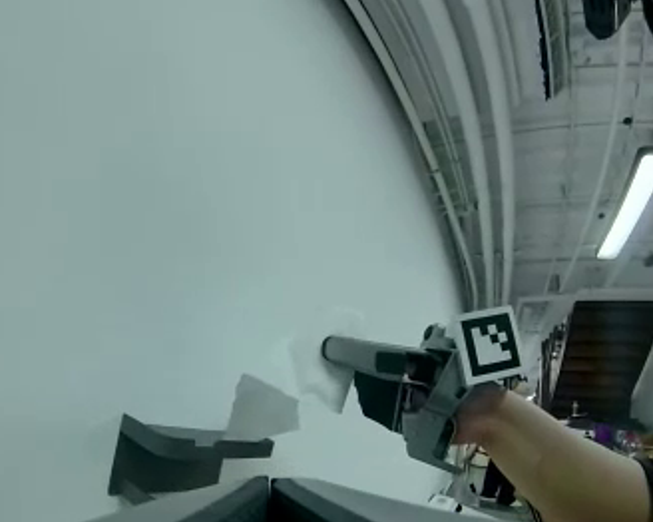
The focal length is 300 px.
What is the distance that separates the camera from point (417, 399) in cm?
29.5

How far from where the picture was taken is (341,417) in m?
0.672

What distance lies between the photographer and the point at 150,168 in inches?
13.14

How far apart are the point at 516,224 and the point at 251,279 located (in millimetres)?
2847

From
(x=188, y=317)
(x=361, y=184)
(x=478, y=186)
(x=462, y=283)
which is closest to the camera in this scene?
(x=188, y=317)

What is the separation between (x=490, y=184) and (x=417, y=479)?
2003mm

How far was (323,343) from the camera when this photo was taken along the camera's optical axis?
10.95 inches

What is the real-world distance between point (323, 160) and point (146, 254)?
0.531 m

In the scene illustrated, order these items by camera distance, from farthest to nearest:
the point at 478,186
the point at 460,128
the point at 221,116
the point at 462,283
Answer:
the point at 462,283 > the point at 478,186 > the point at 460,128 > the point at 221,116

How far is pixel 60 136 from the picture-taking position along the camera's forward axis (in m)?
0.239

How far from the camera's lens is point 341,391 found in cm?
27.0

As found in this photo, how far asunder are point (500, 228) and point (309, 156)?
7.615 ft

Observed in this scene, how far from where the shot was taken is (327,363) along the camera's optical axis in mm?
274

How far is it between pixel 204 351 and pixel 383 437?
0.830 m

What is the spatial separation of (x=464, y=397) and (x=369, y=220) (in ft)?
2.510

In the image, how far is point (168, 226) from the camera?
345mm

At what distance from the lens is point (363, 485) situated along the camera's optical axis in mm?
763

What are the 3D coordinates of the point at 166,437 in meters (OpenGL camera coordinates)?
(-0.137, -0.151, -0.205)

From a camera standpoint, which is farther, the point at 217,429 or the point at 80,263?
the point at 217,429

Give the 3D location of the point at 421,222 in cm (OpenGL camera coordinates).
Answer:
(51.0, 21.7, -167.7)

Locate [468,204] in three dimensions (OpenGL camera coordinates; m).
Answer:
(0.992, 0.416, -2.128)

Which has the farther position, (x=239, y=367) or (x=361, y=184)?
(x=361, y=184)

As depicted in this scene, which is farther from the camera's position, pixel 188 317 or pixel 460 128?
pixel 460 128
